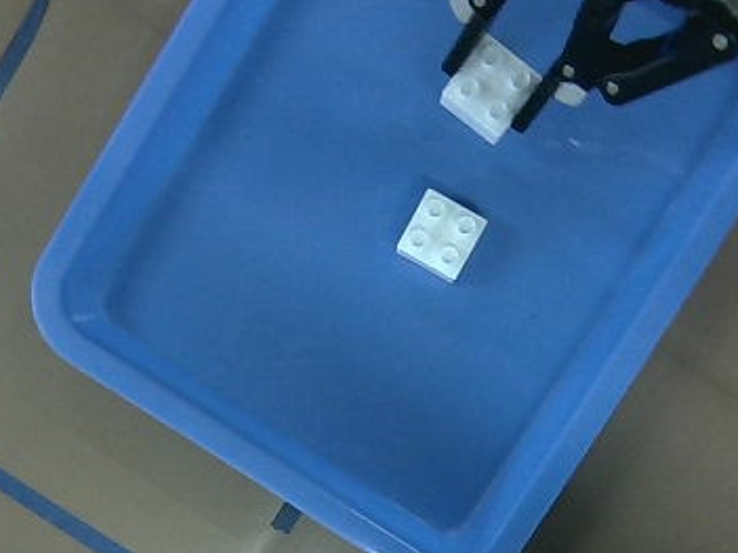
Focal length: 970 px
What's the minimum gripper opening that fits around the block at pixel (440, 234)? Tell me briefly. 3.3 centimetres wide.
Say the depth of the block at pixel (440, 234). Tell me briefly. About 47.2 centimetres.
